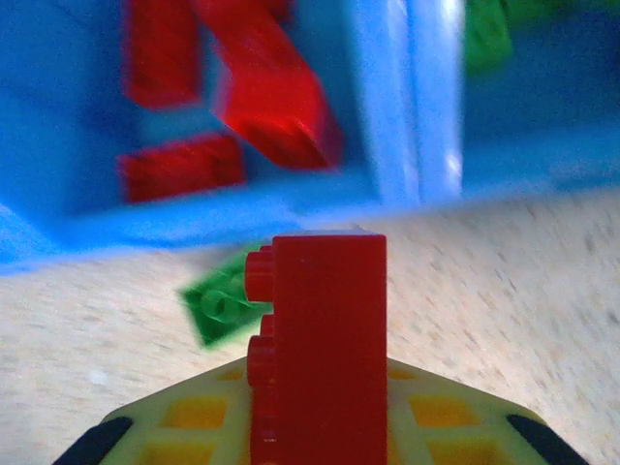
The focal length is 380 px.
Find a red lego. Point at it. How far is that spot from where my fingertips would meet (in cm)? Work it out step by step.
Where the fingertips would meet: at (317, 377), depth ≈ 9.3 cm
Red lego: at (320, 407), depth ≈ 6.4 cm
Ahead = object depth - fingertip depth = 6.4 - 9.3 = -2.9 cm
Right of the fingertips ≈ 0.0 cm
Down from the fingertips ≈ -0.6 cm
Total distance = √(ahead² + right² + down²) = √((-2.9)² + 0.0² + (-0.6)²) = 3.0 cm
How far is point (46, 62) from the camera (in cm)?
15.8
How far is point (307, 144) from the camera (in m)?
0.138
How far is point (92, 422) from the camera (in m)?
0.208
